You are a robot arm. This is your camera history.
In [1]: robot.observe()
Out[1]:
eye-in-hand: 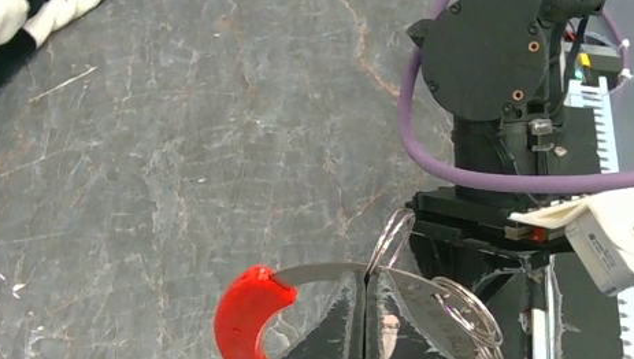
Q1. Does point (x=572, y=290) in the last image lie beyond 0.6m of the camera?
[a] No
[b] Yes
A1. [a]

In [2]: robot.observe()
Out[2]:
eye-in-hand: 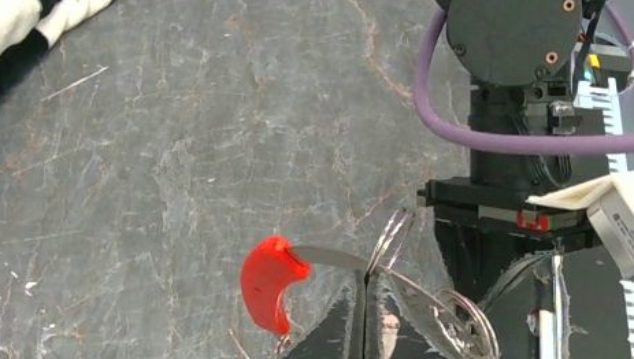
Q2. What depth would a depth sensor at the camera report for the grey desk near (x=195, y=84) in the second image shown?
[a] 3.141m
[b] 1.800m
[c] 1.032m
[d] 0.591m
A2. [d]

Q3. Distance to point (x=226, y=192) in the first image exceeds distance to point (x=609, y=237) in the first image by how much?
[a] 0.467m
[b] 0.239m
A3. [b]

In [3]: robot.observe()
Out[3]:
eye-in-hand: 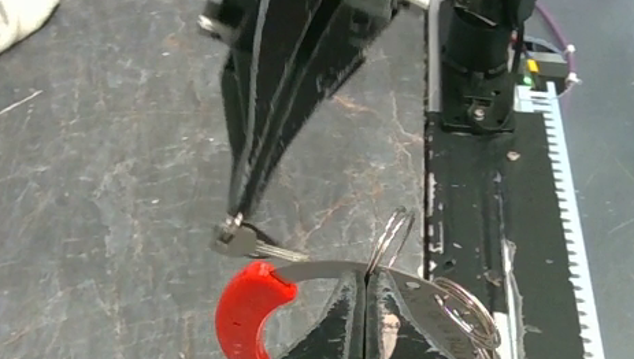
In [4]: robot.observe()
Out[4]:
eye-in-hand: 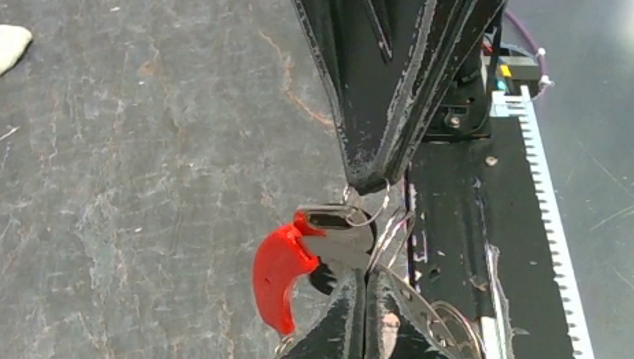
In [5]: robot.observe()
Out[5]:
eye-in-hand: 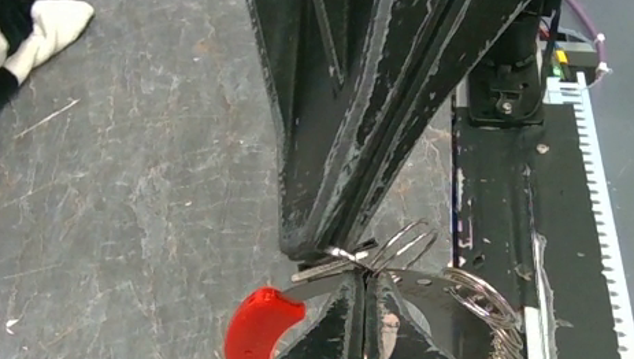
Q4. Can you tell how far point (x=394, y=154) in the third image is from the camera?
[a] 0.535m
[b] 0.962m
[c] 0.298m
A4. [a]

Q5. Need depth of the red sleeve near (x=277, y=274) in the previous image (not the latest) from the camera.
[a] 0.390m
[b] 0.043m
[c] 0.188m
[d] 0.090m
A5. [c]

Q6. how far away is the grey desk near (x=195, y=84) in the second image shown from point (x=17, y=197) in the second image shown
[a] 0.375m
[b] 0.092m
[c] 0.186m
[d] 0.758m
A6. [c]

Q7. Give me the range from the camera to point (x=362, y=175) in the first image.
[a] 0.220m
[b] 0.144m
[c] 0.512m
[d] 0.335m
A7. [c]

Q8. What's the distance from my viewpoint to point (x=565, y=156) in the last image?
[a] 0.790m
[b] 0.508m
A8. [b]

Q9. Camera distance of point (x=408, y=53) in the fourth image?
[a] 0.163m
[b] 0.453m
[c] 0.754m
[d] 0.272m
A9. [a]

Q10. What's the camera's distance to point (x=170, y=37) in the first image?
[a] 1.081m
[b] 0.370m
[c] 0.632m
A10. [c]

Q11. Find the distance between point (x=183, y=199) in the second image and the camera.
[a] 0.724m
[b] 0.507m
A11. [b]

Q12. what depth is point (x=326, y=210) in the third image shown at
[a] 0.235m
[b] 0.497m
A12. [b]

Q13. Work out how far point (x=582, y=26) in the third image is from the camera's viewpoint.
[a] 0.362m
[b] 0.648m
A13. [b]

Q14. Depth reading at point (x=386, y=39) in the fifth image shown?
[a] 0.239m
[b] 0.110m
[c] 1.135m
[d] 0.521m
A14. [b]

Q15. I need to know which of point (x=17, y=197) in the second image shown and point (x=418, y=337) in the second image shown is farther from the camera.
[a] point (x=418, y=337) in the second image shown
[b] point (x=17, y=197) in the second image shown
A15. [b]

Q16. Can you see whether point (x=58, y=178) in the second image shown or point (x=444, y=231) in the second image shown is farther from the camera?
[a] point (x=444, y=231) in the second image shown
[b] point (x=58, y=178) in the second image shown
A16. [b]

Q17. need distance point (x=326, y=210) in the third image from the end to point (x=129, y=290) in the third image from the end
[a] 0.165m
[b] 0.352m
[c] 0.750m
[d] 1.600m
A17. [a]

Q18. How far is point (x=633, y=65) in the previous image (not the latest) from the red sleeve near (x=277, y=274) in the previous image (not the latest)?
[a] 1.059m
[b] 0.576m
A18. [b]

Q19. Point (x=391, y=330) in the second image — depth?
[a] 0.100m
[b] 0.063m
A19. [a]

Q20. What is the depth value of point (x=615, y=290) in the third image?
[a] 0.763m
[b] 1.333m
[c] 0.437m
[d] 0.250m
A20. [c]

